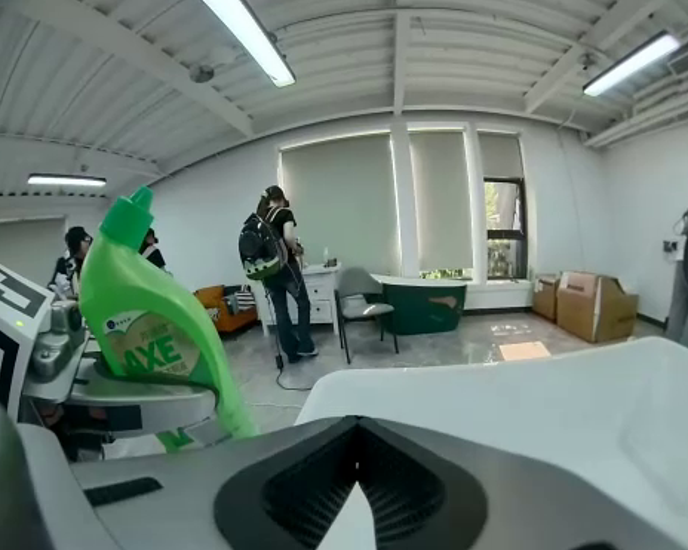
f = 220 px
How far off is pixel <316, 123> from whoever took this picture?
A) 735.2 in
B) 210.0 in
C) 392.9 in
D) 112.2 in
D)
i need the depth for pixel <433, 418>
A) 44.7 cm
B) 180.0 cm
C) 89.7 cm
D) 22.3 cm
A)
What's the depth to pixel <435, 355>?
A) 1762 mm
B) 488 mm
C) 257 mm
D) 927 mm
A)
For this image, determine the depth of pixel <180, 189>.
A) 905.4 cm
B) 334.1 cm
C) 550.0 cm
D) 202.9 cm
B)
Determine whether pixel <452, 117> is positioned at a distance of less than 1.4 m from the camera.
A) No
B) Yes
A)
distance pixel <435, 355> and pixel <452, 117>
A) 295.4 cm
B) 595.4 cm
A)
